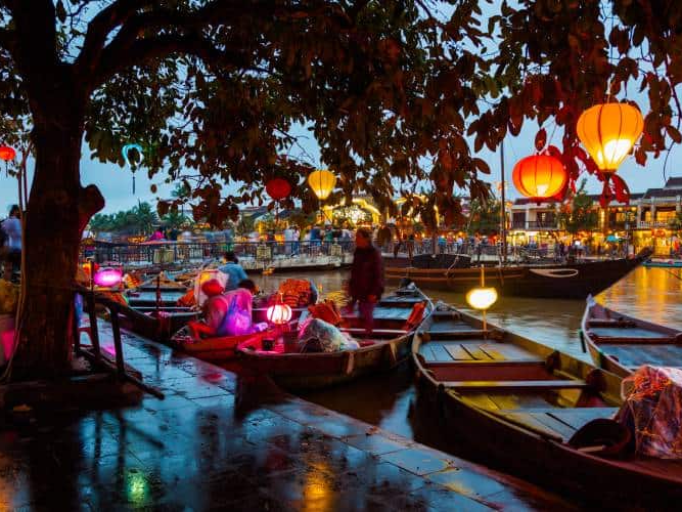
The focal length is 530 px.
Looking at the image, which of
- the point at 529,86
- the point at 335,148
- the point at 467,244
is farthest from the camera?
the point at 467,244

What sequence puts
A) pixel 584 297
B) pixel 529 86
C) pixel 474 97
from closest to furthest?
pixel 529 86
pixel 474 97
pixel 584 297

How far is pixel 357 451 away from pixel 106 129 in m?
5.37

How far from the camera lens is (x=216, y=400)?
5432 millimetres

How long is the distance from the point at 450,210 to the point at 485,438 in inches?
92.0

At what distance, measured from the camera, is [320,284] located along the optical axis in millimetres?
27490

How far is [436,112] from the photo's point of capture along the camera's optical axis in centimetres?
388

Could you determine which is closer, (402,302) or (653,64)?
(653,64)

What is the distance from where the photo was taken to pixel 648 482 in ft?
11.1

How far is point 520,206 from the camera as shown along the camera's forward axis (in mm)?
63834

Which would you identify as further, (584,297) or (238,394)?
(584,297)

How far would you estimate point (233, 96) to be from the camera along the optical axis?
20.7ft

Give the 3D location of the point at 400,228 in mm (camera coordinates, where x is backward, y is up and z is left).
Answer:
(-4328, 222, -486)

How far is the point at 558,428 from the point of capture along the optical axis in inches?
187

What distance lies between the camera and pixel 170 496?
326 centimetres

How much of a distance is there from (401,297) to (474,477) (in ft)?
33.7

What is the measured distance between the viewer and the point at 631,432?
12.6 feet

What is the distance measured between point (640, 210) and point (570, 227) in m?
8.56

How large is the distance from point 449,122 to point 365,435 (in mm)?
2679

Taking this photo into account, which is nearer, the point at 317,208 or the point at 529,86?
the point at 529,86

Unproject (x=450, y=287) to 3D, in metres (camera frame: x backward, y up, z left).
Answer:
(-23.41, -1.38, -4.85)

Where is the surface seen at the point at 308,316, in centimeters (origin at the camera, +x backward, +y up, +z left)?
(-989, -113, 61)

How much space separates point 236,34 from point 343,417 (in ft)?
14.2
